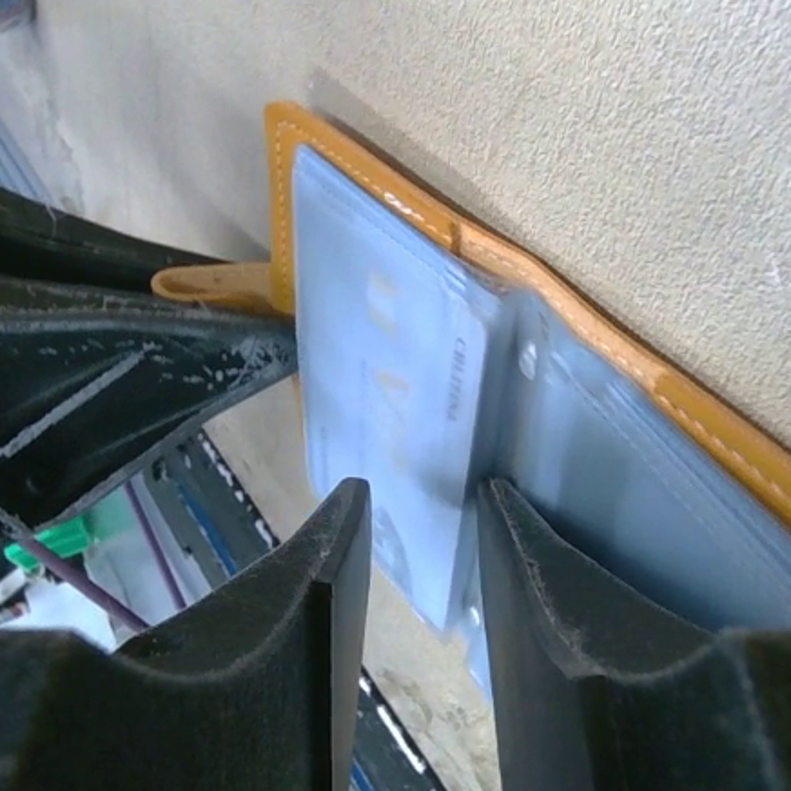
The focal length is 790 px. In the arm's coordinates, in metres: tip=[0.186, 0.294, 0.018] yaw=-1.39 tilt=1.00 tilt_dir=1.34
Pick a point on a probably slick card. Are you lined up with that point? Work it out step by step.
Probably slick card: pixel (394, 380)
Going straight down, the gripper lands at: (438, 484)
Offset right in the image ≈ -0.012 m
Offset up in the image ≈ 0.018 m
Image right, in the arm's axes = (cos(yaw), sin(yaw)) = (cos(-1.39), sin(-1.39)) = (0.180, -0.984)
Image up, in the arm's axes = (-sin(yaw), cos(yaw)) = (0.984, 0.180)
Move = offset right · image right + offset up · image up = -0.012 · (0.180, -0.984) + 0.018 · (0.984, 0.180) = (0.016, 0.015) m
Target = tip + move = (0.186, 0.294) + (0.016, 0.015) = (0.202, 0.309) m
Length of the move = √(0.016² + 0.015²) = 0.022 m
Lined up (within 0.02 m)? 0.022 ≥ 0.02, so no
